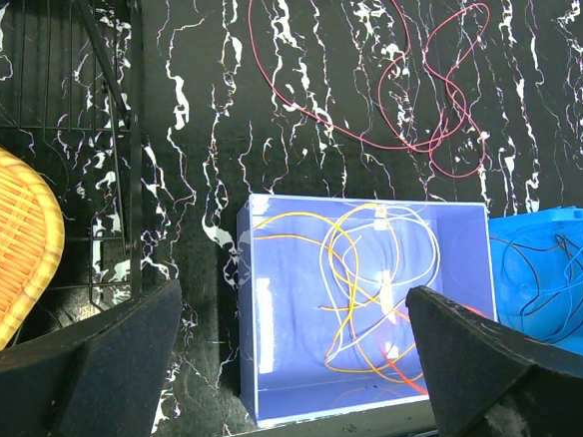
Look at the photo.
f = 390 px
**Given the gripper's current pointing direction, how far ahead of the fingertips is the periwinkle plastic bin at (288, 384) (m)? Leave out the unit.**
0.048

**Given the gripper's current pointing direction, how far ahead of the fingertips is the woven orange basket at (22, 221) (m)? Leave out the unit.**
0.090

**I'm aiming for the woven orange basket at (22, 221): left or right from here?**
left

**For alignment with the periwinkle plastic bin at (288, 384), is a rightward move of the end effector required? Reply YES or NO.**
NO.

